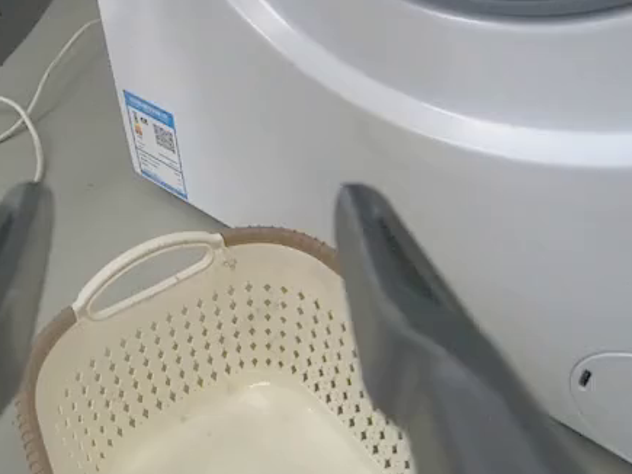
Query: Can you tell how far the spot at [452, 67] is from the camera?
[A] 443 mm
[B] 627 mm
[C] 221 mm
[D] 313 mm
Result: A
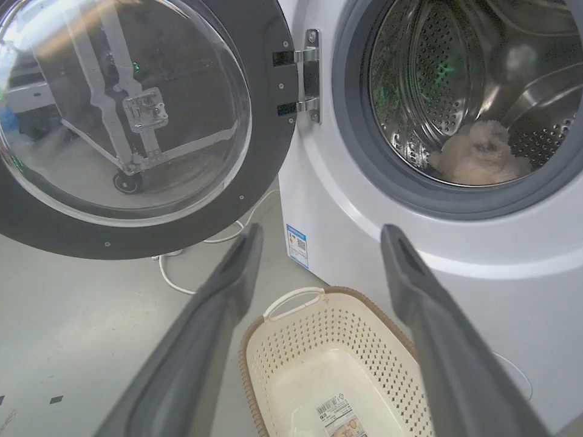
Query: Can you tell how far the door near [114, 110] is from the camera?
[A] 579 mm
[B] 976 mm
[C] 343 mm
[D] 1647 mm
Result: C
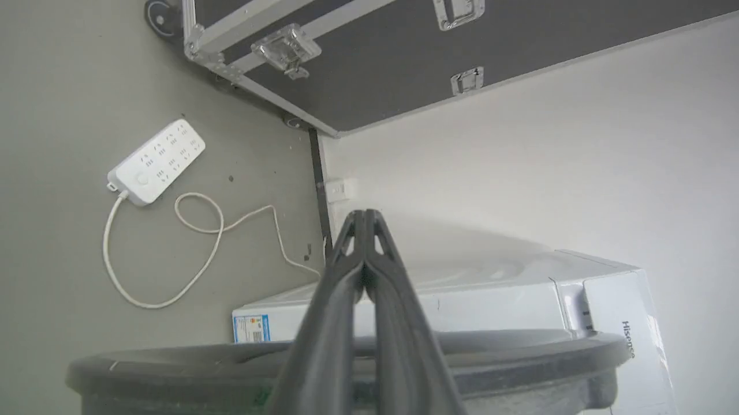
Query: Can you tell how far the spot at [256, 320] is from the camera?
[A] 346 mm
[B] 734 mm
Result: B
